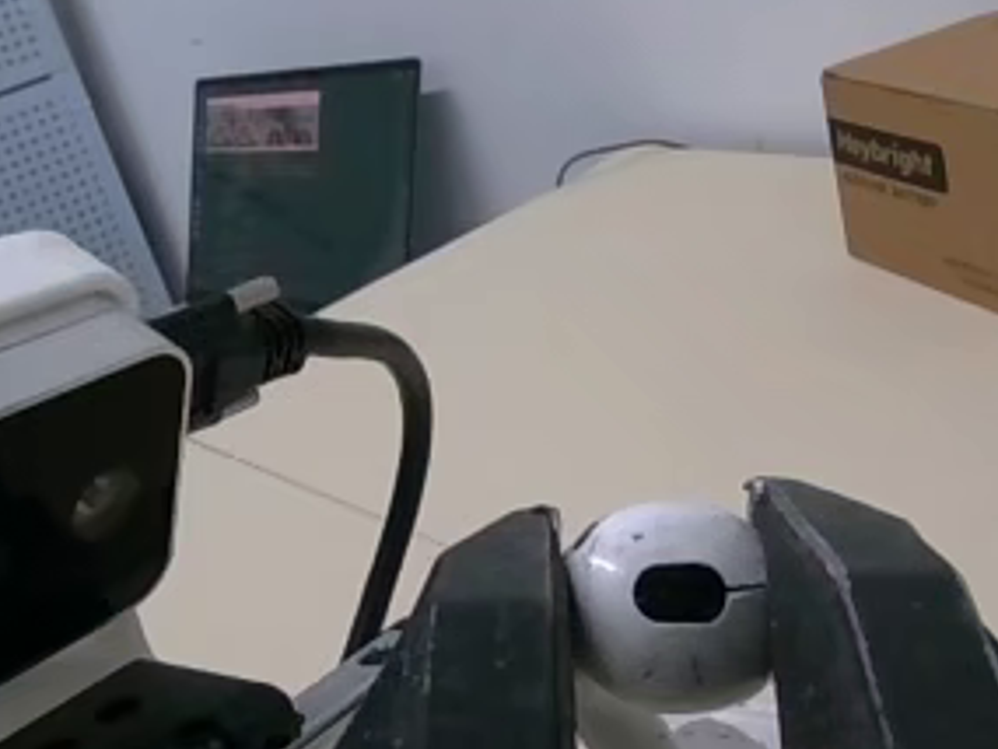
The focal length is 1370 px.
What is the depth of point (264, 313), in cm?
19.1
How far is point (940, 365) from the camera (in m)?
0.55
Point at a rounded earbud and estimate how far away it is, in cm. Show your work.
Location: (670, 575)
Edges: (664, 504), (671, 711)
Apparent size = √((671 − 664)² + (711 − 504)²) = 207 px
Real size ≈ 1.5 cm
Distance = focal length × real size ÷ apparent size = 1370 × 1.5 ÷ 207 = 9.9 cm
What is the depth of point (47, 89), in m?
1.32
